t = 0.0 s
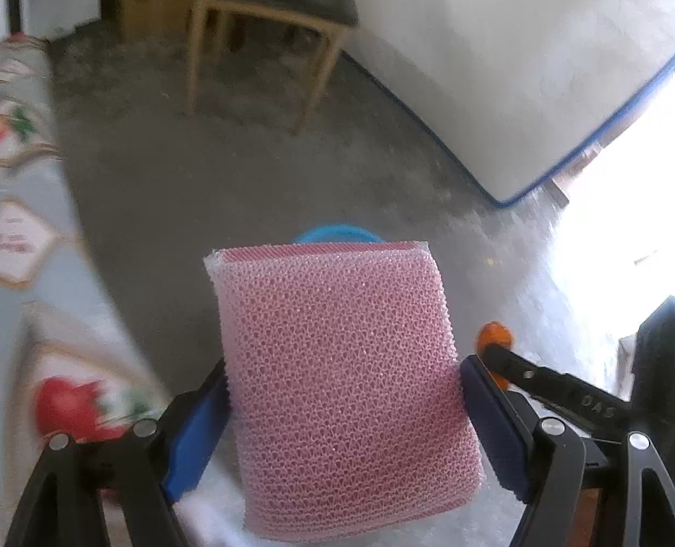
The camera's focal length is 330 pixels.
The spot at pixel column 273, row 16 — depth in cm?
58.4cm
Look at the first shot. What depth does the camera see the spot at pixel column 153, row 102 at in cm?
82.6cm
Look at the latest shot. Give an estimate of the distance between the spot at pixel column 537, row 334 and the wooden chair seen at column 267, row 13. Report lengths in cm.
123.0cm
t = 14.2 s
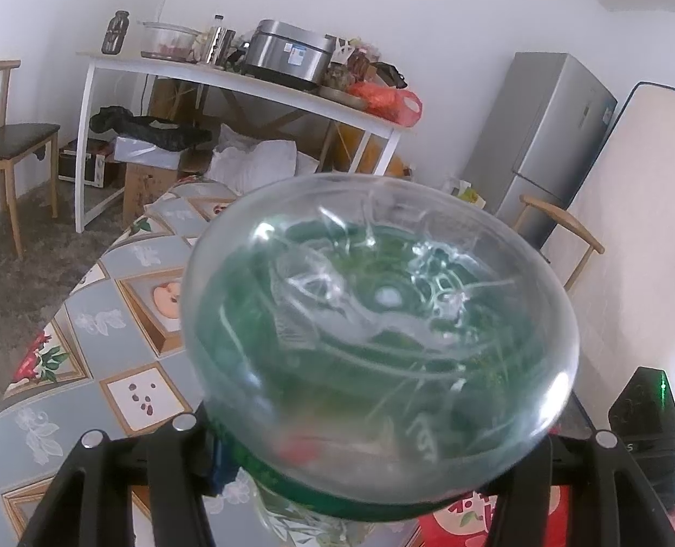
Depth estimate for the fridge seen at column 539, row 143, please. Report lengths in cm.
161.1cm
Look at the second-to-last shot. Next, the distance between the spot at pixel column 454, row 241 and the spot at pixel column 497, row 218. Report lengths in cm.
29.6cm
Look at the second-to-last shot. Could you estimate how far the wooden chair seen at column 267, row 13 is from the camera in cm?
57.5cm
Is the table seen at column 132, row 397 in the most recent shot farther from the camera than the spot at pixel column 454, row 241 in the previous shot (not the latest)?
no
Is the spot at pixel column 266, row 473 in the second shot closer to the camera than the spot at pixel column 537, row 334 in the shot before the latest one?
yes
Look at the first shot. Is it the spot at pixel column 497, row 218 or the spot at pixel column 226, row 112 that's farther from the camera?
the spot at pixel column 497, row 218
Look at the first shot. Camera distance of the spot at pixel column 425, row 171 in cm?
109.8cm
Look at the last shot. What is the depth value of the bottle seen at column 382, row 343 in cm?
7.3cm
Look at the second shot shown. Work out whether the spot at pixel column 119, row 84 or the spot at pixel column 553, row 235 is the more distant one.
the spot at pixel column 553, row 235
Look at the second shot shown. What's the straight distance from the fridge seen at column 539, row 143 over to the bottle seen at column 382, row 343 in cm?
210.0cm
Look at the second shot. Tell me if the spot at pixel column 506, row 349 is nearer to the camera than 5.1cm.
no
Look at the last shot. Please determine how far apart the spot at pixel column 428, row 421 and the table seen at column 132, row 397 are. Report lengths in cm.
28.3cm
